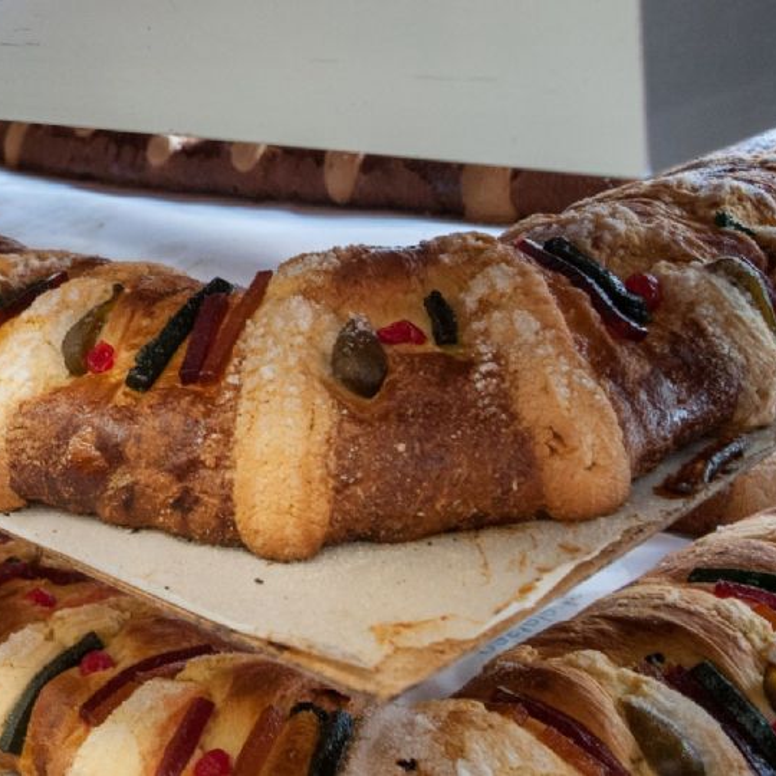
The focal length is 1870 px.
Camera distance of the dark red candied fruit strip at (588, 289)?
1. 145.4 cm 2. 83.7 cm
2
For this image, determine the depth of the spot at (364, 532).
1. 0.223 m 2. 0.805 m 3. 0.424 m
2
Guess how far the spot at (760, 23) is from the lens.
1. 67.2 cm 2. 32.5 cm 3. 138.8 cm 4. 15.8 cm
1
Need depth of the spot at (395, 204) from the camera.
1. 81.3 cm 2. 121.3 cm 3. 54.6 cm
2
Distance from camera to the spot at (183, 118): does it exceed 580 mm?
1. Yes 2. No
1
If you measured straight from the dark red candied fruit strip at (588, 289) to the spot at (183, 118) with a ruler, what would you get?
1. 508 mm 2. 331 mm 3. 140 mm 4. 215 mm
4
